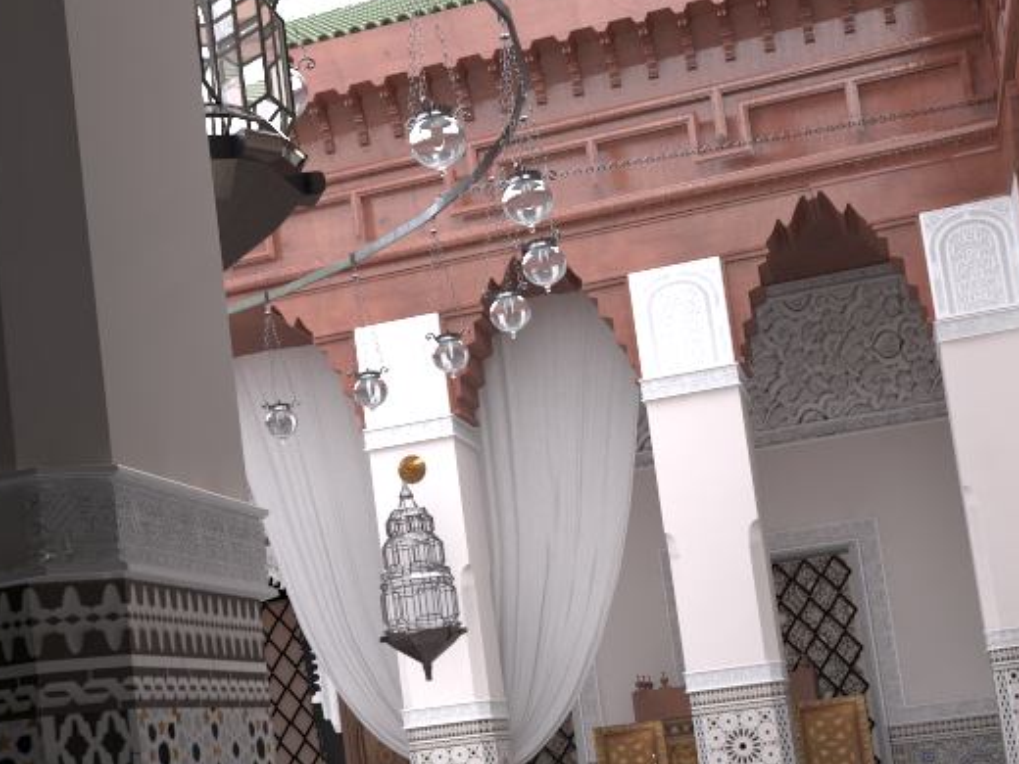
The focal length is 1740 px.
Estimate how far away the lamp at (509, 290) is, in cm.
338.2
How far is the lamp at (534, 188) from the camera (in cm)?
307.7
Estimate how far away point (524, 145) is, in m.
2.662
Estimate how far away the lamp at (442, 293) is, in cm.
367.2
